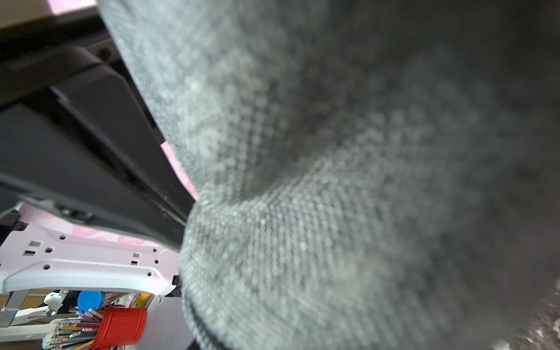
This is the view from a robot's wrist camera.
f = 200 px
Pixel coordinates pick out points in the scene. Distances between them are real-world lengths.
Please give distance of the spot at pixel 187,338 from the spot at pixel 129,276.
29.0 centimeters
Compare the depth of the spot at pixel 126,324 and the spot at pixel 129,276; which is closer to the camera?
The spot at pixel 129,276
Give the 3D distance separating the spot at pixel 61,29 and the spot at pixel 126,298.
84.1 centimeters
